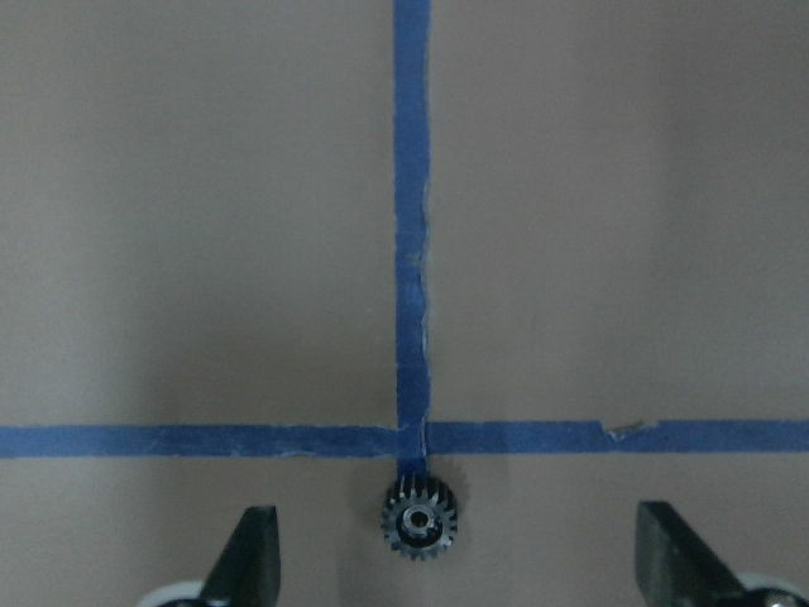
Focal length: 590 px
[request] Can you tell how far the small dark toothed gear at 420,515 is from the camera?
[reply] about 17.0 cm
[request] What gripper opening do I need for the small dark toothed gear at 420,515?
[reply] about 2.2 cm
